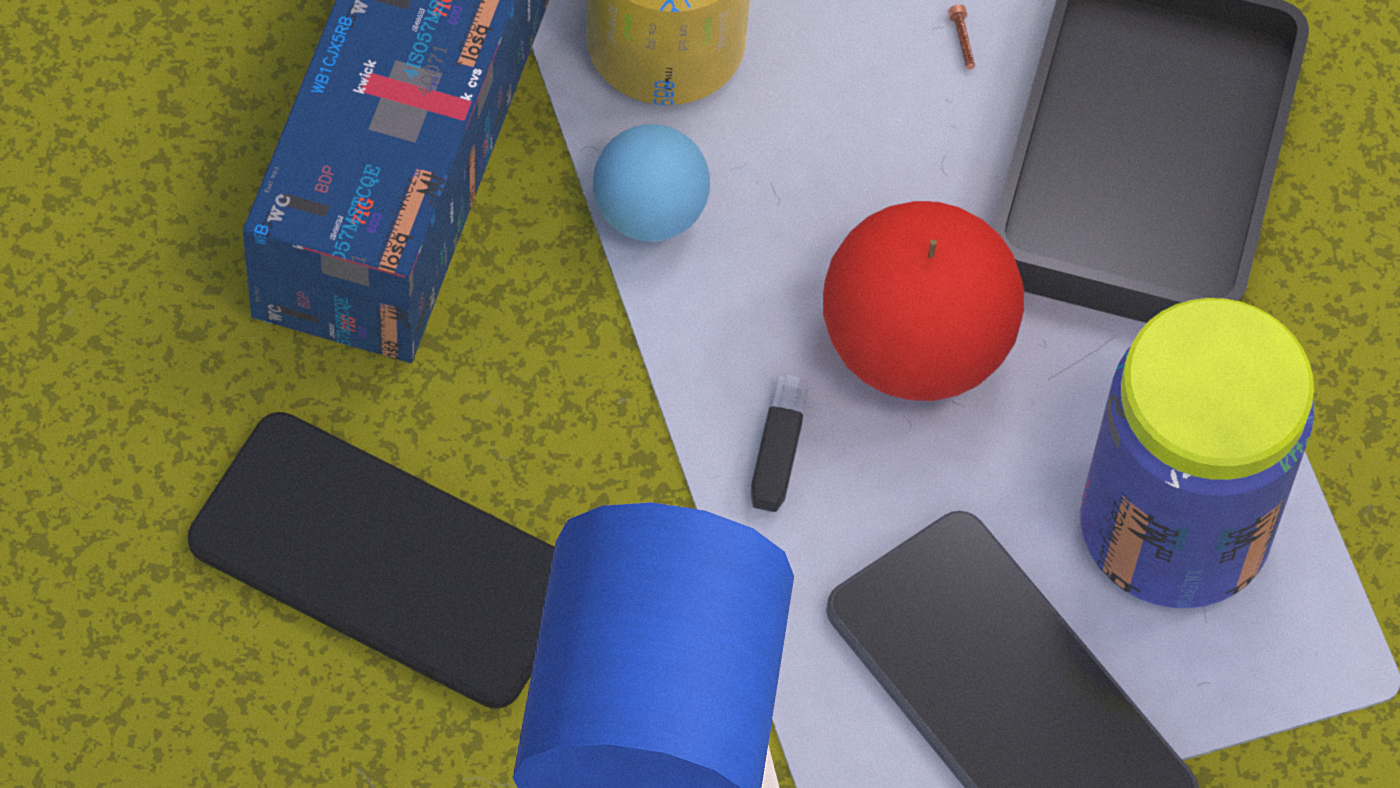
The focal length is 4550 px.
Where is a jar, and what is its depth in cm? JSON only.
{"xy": [1197, 452], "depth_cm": 163.0}
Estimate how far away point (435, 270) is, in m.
1.76
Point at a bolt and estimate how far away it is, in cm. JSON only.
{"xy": [958, 18], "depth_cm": 185.0}
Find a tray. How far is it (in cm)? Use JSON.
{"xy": [1150, 150], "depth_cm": 182.7}
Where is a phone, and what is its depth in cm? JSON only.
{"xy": [379, 557], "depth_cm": 172.7}
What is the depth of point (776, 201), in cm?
181.3
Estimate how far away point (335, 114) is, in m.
1.74
